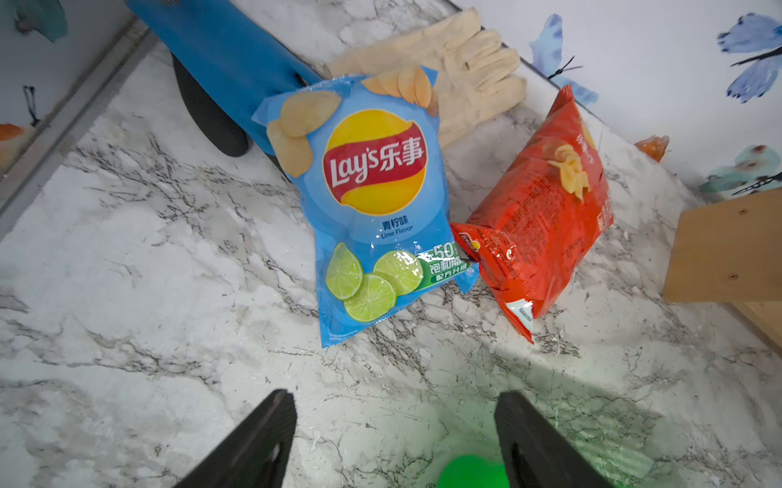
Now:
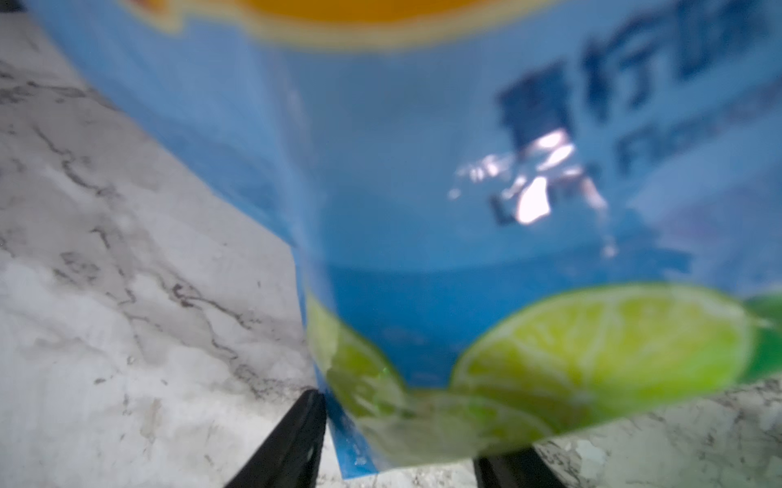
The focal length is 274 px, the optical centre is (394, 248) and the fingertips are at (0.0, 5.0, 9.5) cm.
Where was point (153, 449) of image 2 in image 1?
[239, 329]
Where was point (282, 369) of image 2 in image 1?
[304, 301]
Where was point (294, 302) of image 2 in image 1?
[313, 273]
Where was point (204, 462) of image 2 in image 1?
[261, 338]
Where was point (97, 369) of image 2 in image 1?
[224, 289]
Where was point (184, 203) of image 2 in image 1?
[278, 229]
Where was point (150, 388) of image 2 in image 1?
[245, 301]
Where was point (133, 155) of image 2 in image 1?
[263, 209]
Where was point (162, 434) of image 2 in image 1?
[245, 322]
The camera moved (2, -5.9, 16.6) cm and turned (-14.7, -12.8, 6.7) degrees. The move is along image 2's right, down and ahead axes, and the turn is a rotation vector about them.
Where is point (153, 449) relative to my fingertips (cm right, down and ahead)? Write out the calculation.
Match in image 1: (239, 329)
Lens distortion: small
With the camera's turn undone = (239, 329) rotated by (14.7, 12.8, -6.7) degrees = (322, 264)
Shift in y = 264 − 449 = -185 px
Pixels from centre = 264 − 248 = 16 px
Depth = (focal length × move down − pixels from centre × move ahead) / shift = (274 × (-5.9) − 16 × 16.6) / (-185) = (-1616.6 − 265.6) / (-185) = -1882.2 / (-185) = 10.2 cm
Right of the camera ≈ -9.0 cm
Down from the camera ≈ 7.0 cm
From the fingertips = (right, down, depth) − fingertips = (-9.0, 7.0, 10.2) − (0.0, 5.0, 9.5) = (-9.0, 2.0, 0.7) cm
If I closed now, would that point be between the fingertips? no
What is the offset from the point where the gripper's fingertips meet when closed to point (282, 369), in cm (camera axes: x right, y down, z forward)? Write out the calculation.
Match in image 1: (304, 301)
Lens distortion: small
With the camera's turn undone = (304, 301) rotated by (14.7, 12.8, -6.7) degrees = (372, 235)
Shift in y = 235 − 369 = -134 px
Pixels from centre = 235 − 248 = -13 px
Depth = (focal length × move down − pixels from centre × move ahead) / shift = (274 × (-5.9) − (-13) × 16.6) / (-134) = (-1616.6 − (-215.8)) / (-134) = -1400.8 / (-134) = 10.5 cm
Right of the camera ≈ -4.2 cm
Down from the camera ≈ 4.3 cm
From the fingertips = (right, down, depth) − fingertips = (-4.2, 4.3, 10.5) − (0.0, 5.0, 9.5) = (-4.2, -0.7, 1.0) cm
If I closed now, would that point be between the fingertips? maybe
